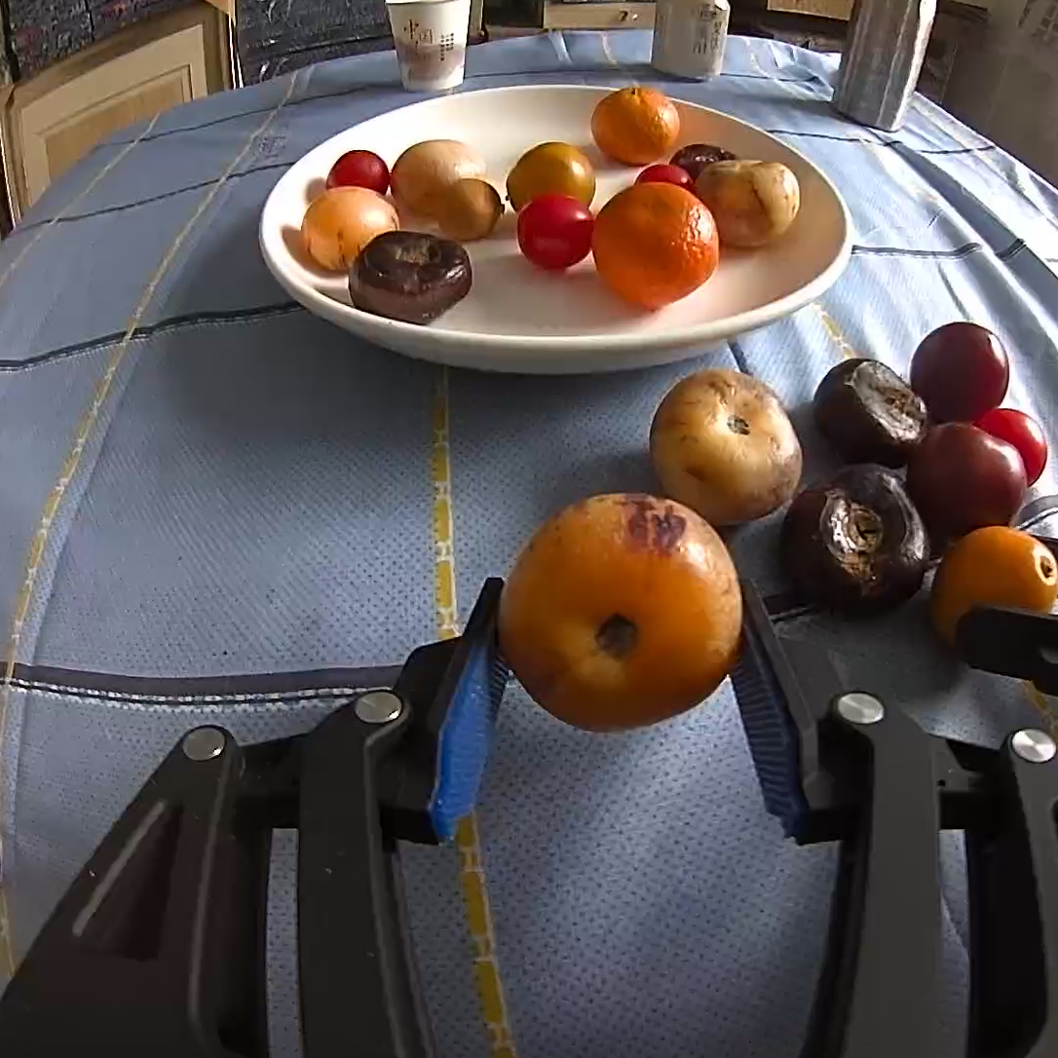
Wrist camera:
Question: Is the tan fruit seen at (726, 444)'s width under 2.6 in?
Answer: yes

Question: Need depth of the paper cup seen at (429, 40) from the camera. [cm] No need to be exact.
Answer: From the viewpoint of this photo, the paper cup seen at (429, 40) is 37 cm away.

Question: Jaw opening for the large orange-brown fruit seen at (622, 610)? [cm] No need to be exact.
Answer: Width-wise, the large orange-brown fruit seen at (622, 610) comes in at 4 cm.

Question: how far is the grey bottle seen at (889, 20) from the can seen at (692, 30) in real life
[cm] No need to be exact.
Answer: The actual distance between the can seen at (692, 30) and the grey bottle seen at (889, 20) is close to 17 cm.

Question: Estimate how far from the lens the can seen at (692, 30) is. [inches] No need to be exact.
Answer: From the lens, the can seen at (692, 30) is about 17 in away.

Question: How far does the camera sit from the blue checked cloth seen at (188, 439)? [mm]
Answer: In camera coordinates, the blue checked cloth seen at (188, 439) has a depth of 173 mm.

